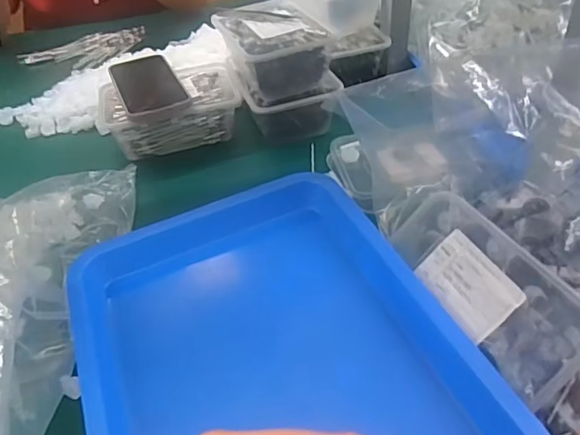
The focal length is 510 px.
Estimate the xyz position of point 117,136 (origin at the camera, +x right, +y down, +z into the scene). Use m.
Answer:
(-0.209, -0.099, 0.602)

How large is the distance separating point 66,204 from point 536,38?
1.875ft

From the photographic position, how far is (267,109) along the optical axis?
0.595m

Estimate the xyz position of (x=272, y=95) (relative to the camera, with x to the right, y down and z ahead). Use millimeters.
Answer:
(-21, -146, 598)

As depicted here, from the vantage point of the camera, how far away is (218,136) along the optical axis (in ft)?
2.114

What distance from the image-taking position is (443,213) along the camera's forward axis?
489 mm

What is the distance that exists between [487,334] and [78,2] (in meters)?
0.937

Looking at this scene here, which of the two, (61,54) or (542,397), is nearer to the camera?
(542,397)

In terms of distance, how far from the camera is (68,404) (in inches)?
14.97

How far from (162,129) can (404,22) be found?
1.210 feet

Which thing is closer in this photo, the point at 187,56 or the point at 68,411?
the point at 68,411

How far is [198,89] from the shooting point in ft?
2.060

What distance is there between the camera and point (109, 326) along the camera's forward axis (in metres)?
0.410

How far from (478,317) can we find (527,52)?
36.1 centimetres

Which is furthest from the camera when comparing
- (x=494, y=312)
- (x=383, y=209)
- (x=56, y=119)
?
(x=56, y=119)

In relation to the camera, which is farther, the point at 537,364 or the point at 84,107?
the point at 84,107

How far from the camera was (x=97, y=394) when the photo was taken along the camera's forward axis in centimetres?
35.3

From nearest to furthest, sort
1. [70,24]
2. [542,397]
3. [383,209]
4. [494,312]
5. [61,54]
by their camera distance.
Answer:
1. [542,397]
2. [494,312]
3. [383,209]
4. [61,54]
5. [70,24]

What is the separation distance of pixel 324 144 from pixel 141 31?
52.2 centimetres

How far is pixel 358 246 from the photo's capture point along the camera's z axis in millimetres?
456

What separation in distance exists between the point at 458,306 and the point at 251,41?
1.230 feet

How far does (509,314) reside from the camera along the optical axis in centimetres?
36.4

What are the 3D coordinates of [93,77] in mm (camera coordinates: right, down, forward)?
(-287, -204, 720)
